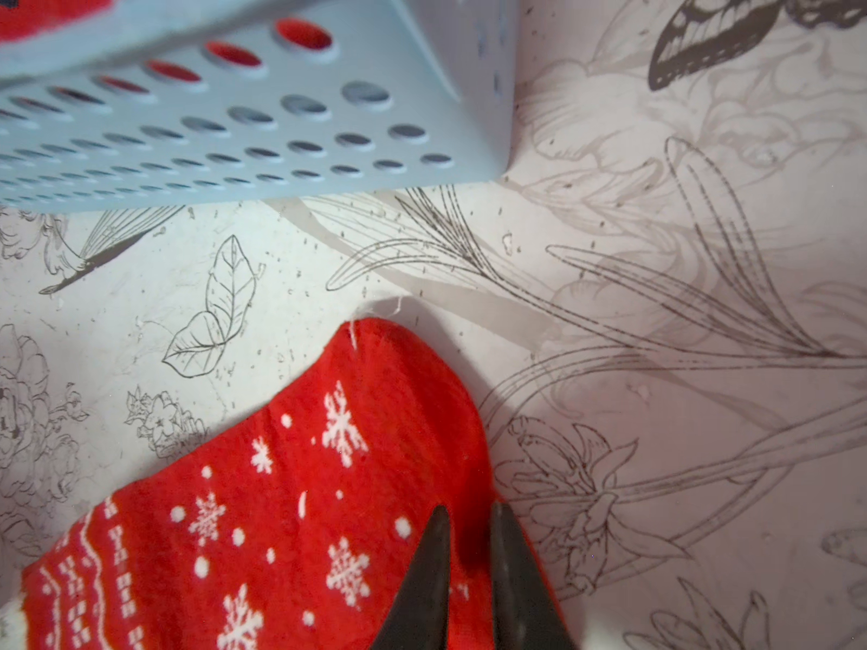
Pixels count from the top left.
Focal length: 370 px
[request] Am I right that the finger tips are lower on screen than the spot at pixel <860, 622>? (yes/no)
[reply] No.
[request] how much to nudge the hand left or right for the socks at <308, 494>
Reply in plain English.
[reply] Maybe 53 mm to the left.
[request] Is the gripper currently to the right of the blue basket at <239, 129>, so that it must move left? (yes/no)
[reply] Yes
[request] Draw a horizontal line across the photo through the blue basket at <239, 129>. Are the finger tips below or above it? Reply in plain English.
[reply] The finger tips appear below the blue basket at <239, 129> in the photo.
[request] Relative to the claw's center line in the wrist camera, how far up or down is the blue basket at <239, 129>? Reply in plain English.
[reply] A correction of 87 mm up.
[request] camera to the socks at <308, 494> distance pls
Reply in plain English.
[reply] Approximately 118 mm.
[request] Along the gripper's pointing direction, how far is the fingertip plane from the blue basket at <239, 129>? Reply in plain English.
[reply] Roughly 32 mm.
